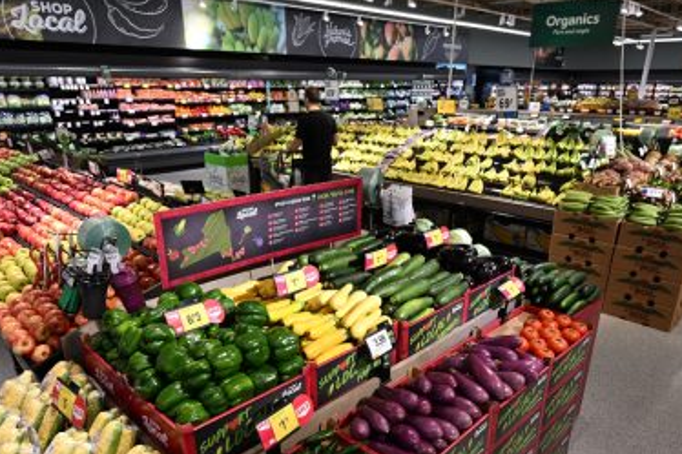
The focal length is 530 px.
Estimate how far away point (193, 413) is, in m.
1.724
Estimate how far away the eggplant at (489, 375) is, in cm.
223.2
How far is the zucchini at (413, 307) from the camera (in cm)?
247.9
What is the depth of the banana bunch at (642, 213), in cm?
490.2
